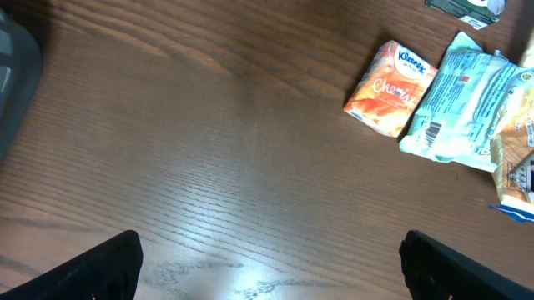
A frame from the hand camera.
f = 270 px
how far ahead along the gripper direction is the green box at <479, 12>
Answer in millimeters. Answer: roughly 209 mm
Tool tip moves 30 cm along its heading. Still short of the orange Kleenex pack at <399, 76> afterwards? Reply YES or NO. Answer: NO
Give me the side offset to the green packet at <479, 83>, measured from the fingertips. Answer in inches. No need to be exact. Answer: right 7 in
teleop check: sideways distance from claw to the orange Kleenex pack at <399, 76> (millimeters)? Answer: right 117 mm
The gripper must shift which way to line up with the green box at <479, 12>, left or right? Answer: right
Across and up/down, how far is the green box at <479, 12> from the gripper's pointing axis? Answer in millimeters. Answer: right 195 mm / up 78 mm
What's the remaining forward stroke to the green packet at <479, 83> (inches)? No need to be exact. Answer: roughly 7 in
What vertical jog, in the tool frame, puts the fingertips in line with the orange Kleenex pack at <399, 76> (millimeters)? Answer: up 26 mm
